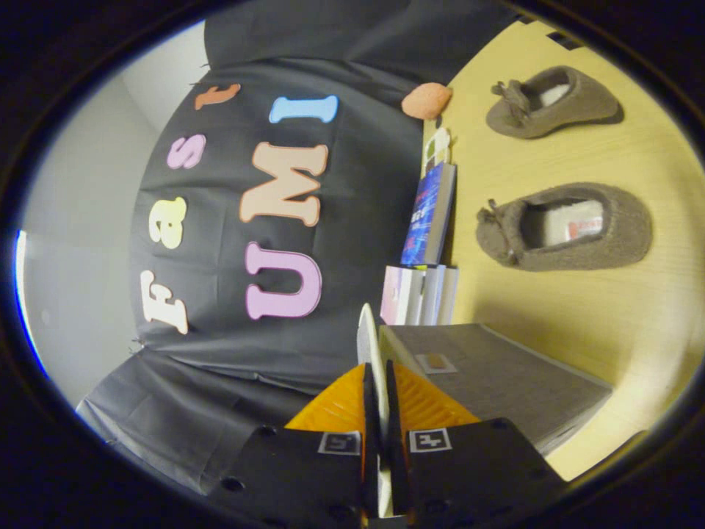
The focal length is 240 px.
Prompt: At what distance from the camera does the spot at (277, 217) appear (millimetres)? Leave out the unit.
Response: 858

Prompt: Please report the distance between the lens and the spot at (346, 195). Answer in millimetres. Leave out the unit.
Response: 861

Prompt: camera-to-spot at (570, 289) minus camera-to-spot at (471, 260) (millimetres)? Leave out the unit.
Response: -232

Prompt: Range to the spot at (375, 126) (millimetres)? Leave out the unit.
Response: 819

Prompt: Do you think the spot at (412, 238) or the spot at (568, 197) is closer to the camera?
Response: spot at (568, 197)

